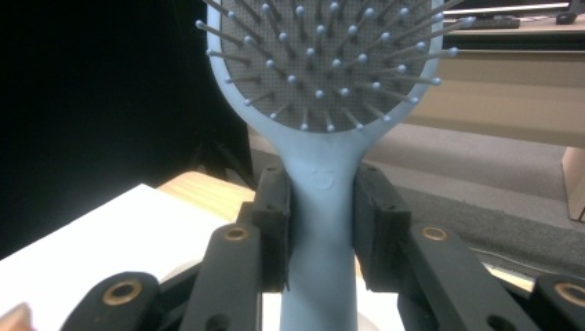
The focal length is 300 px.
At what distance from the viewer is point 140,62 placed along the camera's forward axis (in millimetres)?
1099

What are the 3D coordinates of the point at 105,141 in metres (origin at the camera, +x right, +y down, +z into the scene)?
(-0.635, -0.082, 1.015)

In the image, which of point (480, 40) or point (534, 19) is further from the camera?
point (534, 19)

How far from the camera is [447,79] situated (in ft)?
4.510

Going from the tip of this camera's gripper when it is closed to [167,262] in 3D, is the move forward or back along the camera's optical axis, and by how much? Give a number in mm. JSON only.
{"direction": "forward", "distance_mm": 252}

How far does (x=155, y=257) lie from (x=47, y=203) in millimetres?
727

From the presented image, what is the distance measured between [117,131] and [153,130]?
0.160 metres

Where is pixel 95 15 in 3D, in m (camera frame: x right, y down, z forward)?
(-0.612, -0.467, 0.929)

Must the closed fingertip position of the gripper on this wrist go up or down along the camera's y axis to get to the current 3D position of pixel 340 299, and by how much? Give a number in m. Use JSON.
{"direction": "down", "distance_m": 0.035}

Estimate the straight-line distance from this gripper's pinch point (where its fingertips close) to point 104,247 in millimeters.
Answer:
399

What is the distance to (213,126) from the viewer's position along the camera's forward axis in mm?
1526

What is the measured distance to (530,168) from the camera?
1.721 m

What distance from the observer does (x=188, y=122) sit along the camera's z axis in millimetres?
1368

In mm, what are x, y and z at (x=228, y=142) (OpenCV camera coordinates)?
(-339, -121, 1599)

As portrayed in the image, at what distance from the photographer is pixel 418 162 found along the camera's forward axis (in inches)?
74.86

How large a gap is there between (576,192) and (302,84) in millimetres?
1802

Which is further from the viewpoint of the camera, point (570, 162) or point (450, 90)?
point (570, 162)

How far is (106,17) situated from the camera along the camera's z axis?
3.156 ft

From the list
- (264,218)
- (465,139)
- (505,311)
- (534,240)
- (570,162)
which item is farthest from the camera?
(465,139)

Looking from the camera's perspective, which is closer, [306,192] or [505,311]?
[505,311]

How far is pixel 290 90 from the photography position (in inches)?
3.28

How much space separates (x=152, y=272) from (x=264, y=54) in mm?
352

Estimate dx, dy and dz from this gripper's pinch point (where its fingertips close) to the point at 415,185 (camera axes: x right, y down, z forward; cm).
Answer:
(68.5, 10.6, 156.4)

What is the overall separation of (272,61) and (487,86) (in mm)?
1516

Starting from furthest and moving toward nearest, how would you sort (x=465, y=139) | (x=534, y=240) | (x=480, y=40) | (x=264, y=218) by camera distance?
1. (x=465, y=139)
2. (x=534, y=240)
3. (x=480, y=40)
4. (x=264, y=218)

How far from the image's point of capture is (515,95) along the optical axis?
1250 mm

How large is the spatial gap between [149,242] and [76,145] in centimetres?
73.2
